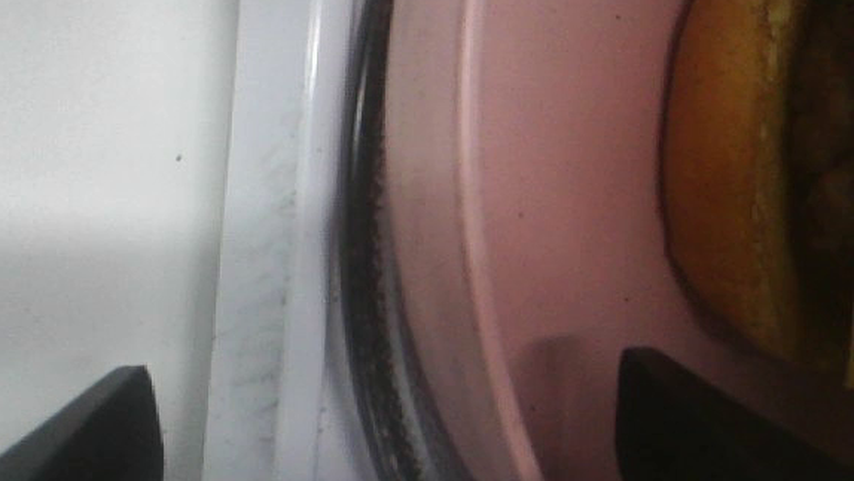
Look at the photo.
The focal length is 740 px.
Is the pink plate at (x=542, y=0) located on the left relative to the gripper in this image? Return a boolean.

false

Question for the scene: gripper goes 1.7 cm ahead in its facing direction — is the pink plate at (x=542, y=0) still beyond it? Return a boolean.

true

